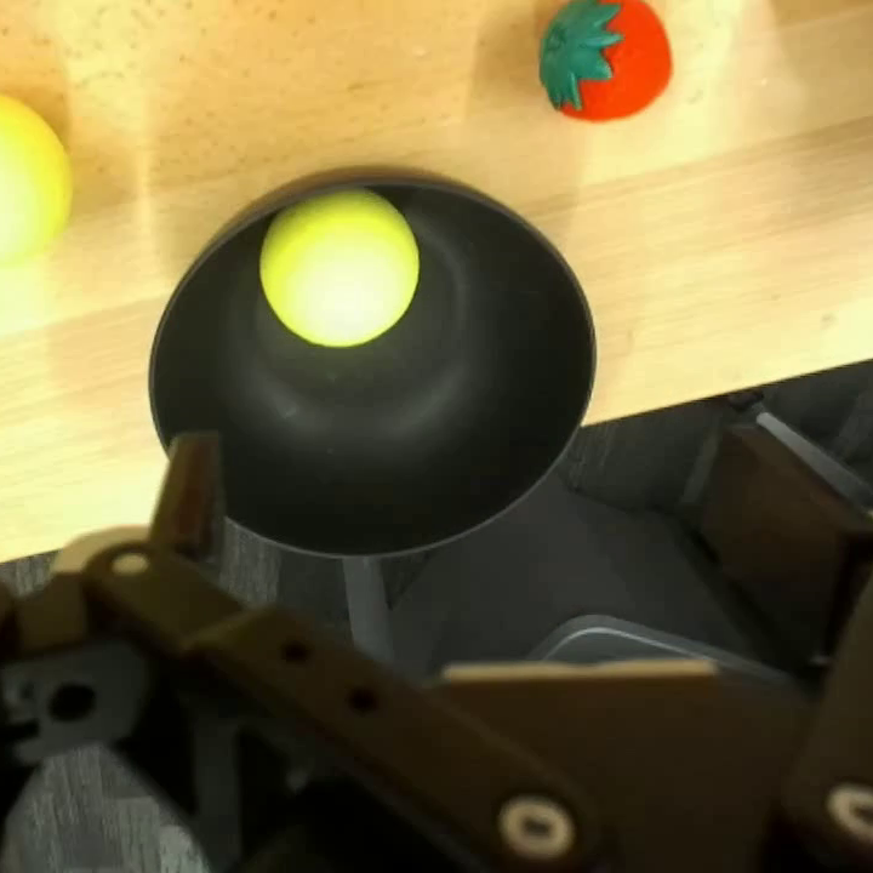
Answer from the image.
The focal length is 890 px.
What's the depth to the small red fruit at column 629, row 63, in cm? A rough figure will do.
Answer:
About 29 cm.
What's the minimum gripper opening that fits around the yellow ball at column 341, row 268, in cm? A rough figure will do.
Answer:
6 cm
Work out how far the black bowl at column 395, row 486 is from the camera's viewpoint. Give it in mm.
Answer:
Estimated at 401 mm.
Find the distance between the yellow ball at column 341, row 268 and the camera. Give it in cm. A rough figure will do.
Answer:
Approximately 31 cm.
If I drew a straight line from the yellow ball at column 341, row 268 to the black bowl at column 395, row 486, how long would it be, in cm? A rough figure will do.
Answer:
12 cm
